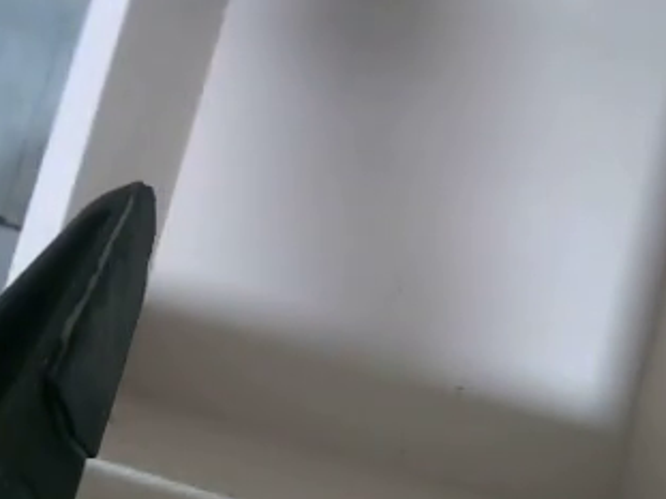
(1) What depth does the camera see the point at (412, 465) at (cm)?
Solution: Its depth is about 44.8 cm.
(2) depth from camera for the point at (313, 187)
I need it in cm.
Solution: Estimated at 45.4 cm.
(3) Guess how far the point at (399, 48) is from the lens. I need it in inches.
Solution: Roughly 17.7 in.
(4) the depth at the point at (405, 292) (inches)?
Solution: Its depth is about 17.7 in.
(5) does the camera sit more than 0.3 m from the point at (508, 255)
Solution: Yep
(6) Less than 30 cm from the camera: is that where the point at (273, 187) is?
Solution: Nope
